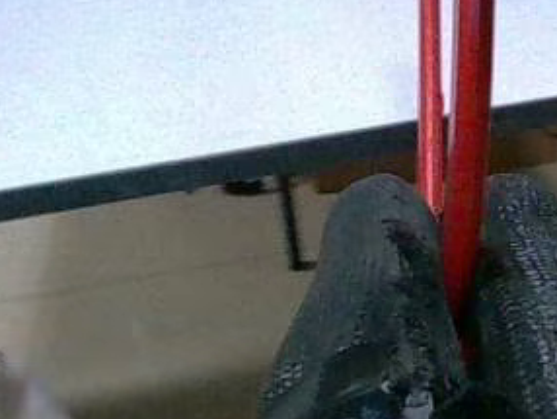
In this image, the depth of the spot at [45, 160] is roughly 39.4 cm.
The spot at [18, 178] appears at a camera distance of 38.4 cm.
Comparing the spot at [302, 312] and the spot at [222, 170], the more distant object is the spot at [222, 170].
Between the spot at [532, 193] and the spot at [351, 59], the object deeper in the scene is the spot at [351, 59].
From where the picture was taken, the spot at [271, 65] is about 44.7 cm away.
